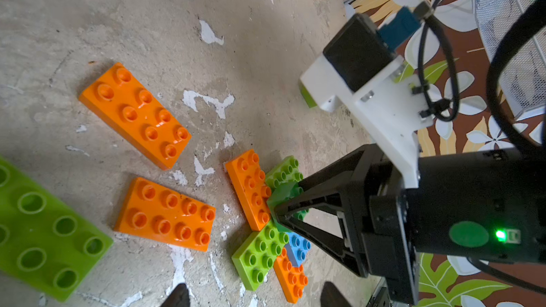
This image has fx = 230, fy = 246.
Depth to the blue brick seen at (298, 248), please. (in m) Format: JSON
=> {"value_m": 0.247}
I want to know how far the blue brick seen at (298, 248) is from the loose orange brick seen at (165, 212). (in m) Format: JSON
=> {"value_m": 0.152}
